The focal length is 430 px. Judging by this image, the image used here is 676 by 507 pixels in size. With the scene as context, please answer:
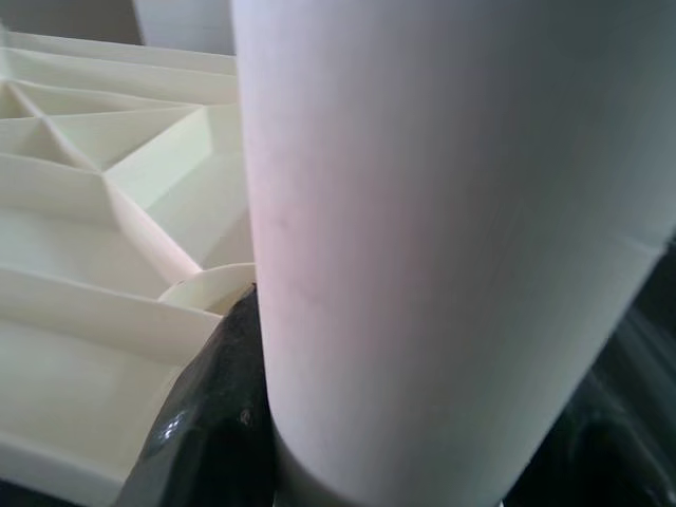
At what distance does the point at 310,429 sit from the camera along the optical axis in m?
0.056

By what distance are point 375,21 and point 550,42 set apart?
1.6 centimetres

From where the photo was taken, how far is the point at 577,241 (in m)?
0.048

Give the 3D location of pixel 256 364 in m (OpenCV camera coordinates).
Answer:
(-0.012, 0.017, 0.063)

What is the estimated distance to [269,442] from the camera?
6.1cm

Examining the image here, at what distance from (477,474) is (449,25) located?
5.3cm

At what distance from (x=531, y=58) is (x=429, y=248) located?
0.022m

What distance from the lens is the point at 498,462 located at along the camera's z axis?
5.6cm

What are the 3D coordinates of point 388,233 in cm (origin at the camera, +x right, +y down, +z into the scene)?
(0.6, -0.2, 5.0)

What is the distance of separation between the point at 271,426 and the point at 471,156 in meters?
0.046

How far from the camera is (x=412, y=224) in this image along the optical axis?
4.9 cm

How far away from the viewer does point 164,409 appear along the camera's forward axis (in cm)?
6.0

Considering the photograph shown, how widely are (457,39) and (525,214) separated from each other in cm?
1.9

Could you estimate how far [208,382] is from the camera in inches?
2.35

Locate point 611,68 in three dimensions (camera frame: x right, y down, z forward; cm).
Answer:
(2.5, -1.7, 3.9)

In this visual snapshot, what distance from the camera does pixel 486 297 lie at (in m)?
0.051

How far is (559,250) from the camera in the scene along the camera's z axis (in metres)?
0.049
